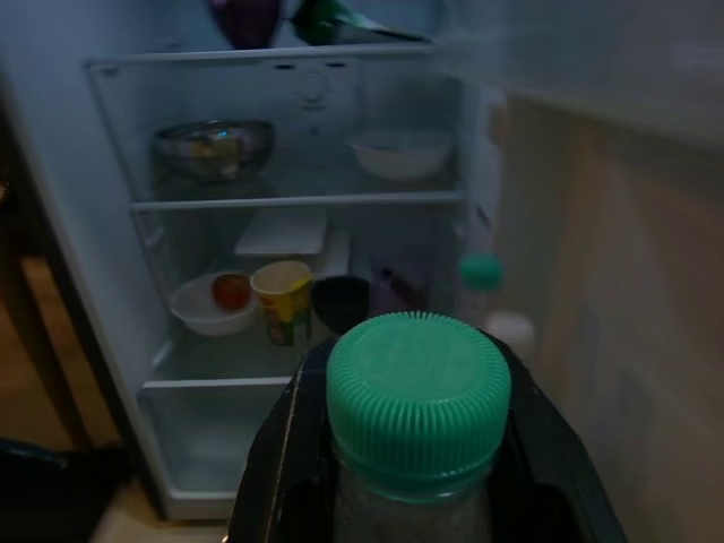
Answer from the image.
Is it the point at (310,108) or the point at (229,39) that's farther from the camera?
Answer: point at (310,108)
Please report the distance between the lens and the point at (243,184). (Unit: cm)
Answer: 69.3
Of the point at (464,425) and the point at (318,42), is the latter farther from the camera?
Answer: yes
